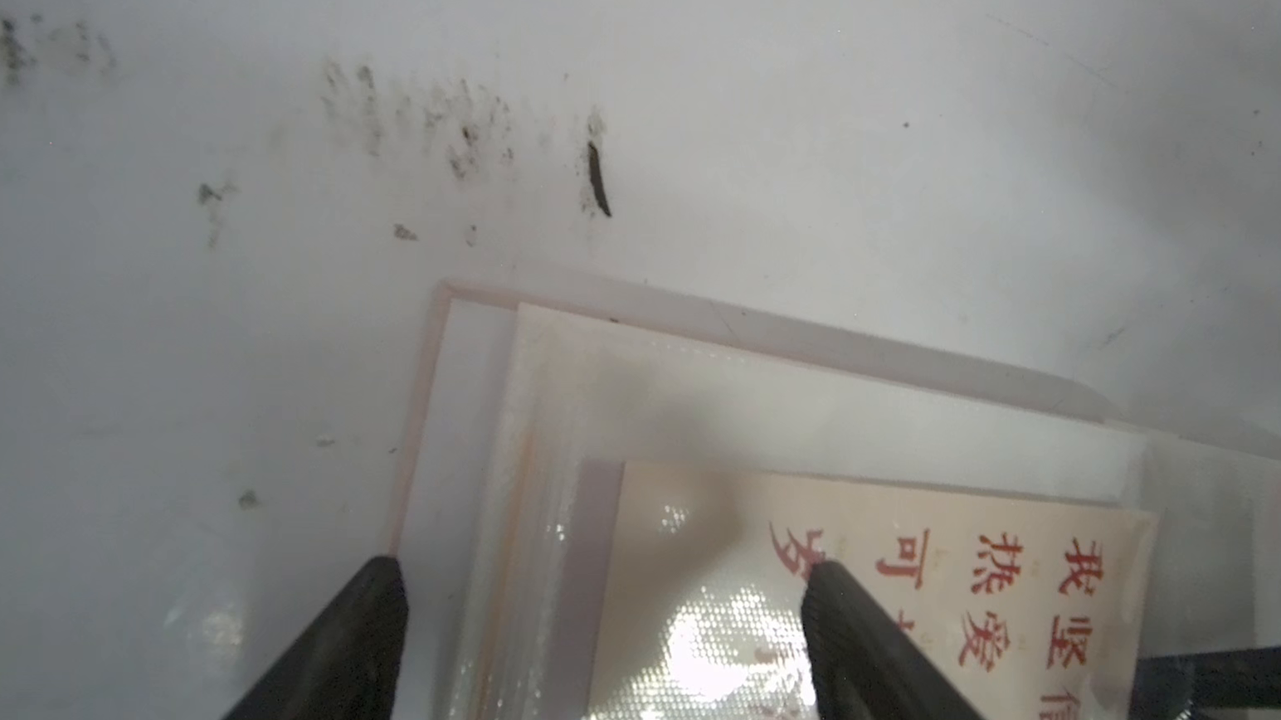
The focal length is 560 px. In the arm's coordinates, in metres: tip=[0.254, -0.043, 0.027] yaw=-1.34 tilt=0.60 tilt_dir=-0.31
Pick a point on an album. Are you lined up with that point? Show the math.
Album: at (860, 434)
Where the gripper would land if lowered straight down: (604, 573)
Gap right in the image ~ 0.058 m
Gap up in the image ~ 0.020 m
Image right, in the arm's axes = (cos(yaw), sin(yaw)) = (cos(-1.34), sin(-1.34)) = (0.229, -0.973)
Image up, in the arm's axes = (-sin(yaw), cos(yaw)) = (0.973, 0.229)
Move = gap right * image right + gap up * image up = 0.058 * (0.229, -0.973) + 0.020 * (0.973, 0.229) = (0.033, -0.052) m
Target = tip + move = (0.254, -0.043) + (0.033, -0.052) = (0.287, -0.095) m
Distance to move = sqrt(0.033**2 + (-0.052)**2) = 0.062 m
Lined up (within 0.02 m)? 0.062 >= 0.02, so no
